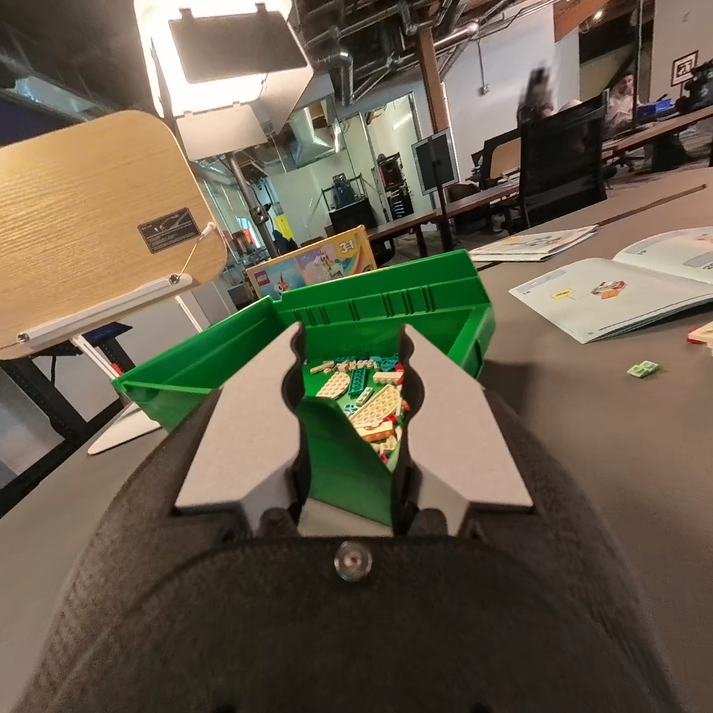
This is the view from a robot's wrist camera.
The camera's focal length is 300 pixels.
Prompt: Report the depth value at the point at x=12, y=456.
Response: 6.0 feet

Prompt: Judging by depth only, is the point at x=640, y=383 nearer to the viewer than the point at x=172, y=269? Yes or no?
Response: Yes

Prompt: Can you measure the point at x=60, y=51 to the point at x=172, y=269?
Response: 14.4 feet

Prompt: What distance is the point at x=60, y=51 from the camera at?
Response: 9.1 feet

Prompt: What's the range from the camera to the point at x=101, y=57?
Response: 10.0 feet

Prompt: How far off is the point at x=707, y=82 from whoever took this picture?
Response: 7.2 feet

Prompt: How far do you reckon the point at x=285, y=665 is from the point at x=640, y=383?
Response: 0.8 feet

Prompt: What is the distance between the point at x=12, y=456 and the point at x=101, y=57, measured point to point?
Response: 12.8 feet

